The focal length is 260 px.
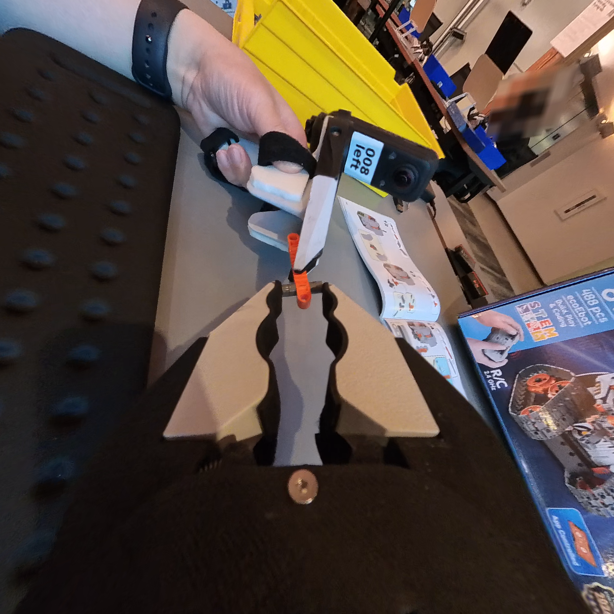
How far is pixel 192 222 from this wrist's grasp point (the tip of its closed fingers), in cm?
10.9

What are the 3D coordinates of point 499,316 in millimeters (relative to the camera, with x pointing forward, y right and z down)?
(335, 251, 13)

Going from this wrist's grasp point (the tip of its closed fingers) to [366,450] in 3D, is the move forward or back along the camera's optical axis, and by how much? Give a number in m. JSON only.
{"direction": "back", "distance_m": 0.094}

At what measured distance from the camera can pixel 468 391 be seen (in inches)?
13.26

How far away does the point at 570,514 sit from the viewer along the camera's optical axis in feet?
0.856

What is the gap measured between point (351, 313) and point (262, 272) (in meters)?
0.127

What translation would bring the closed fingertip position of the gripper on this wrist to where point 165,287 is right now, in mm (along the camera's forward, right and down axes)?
(10, -88, 1)

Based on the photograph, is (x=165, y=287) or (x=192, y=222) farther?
(x=192, y=222)

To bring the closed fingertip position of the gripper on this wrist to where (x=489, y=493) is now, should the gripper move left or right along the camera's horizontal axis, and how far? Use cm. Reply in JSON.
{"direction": "right", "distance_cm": 3.9}

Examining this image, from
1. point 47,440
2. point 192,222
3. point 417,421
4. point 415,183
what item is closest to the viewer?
point 417,421

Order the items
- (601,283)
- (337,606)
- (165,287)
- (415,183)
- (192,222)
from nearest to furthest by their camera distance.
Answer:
(337,606) < (165,287) < (192,222) < (415,183) < (601,283)

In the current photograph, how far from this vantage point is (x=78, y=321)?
113mm

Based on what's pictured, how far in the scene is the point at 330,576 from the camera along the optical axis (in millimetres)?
40

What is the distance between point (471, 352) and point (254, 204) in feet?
1.068

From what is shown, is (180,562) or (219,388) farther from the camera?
(219,388)

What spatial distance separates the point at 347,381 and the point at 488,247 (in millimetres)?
5235

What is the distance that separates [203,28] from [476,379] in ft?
1.563

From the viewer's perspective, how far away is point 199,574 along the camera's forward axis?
40 millimetres

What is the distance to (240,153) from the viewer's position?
0.204 m

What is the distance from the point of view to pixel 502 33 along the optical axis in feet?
5.796

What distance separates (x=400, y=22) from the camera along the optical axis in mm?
2739

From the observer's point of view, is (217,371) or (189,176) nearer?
(217,371)

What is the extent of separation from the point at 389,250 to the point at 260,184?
0.252 meters

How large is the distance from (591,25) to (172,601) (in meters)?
4.015

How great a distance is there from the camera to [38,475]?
8.9 centimetres

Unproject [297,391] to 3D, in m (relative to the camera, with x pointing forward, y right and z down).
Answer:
(0.188, -0.007, 0.062)

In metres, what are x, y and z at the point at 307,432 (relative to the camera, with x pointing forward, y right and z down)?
(0.179, 0.001, 0.087)
